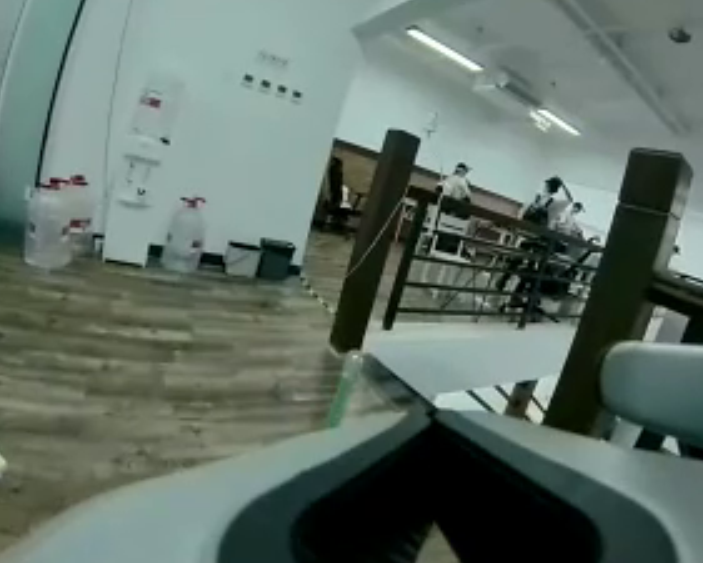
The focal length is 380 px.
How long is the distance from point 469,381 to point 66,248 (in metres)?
2.998

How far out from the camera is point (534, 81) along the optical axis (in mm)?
5166

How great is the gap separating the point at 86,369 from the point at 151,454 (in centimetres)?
55.9

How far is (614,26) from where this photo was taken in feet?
9.811

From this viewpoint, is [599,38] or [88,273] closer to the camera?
[88,273]

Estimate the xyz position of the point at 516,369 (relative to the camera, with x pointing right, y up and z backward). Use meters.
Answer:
(1.414, -0.800, -3.099)

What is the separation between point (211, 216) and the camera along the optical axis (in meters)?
2.961

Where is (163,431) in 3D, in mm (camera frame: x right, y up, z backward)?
(-673, -539, -1304)

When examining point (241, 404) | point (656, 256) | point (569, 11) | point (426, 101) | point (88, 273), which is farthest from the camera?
point (426, 101)

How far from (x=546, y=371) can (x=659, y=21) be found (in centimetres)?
386.1

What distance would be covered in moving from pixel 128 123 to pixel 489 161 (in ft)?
18.794

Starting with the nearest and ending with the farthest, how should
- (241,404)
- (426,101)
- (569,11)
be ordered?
1. (241,404)
2. (569,11)
3. (426,101)

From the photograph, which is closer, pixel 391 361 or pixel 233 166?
pixel 391 361

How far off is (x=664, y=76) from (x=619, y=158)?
6.195ft

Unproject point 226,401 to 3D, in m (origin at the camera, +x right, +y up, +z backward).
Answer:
(-0.524, -0.502, -1.574)

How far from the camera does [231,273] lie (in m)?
3.092

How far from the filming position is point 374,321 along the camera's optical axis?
100.90 inches

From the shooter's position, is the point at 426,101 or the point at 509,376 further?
the point at 426,101

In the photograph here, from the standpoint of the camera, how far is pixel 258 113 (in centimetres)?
283.0

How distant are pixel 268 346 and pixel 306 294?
1.016 m

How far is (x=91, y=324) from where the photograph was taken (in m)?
1.796

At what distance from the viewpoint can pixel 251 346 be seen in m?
2.070

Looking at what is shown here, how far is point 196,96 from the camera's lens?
2.589 m
